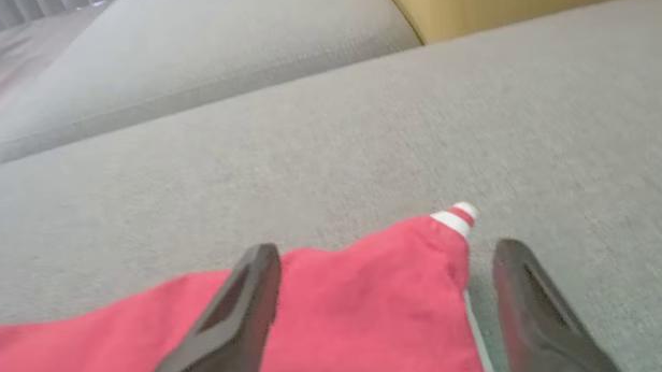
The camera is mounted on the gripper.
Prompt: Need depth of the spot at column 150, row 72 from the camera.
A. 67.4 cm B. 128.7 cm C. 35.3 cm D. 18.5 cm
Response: A

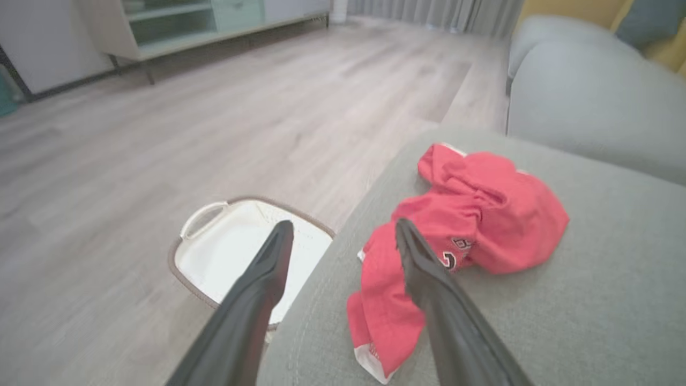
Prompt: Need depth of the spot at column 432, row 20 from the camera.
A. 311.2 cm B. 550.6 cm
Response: A

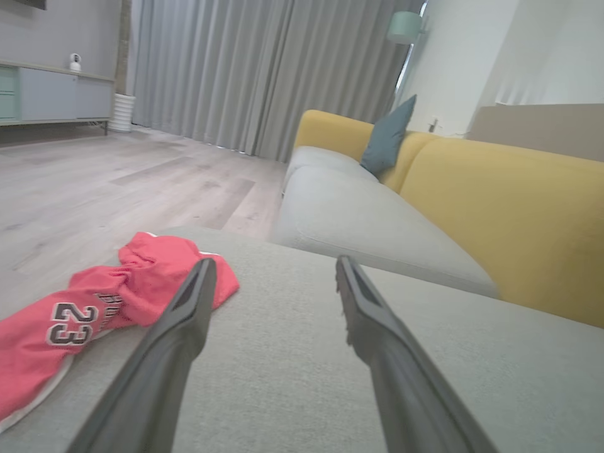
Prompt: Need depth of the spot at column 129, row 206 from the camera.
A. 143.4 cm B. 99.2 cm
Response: A

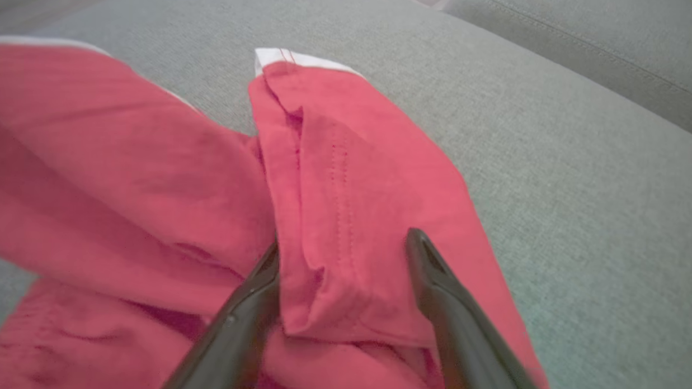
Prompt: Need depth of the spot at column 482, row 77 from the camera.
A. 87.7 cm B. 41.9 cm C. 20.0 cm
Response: C

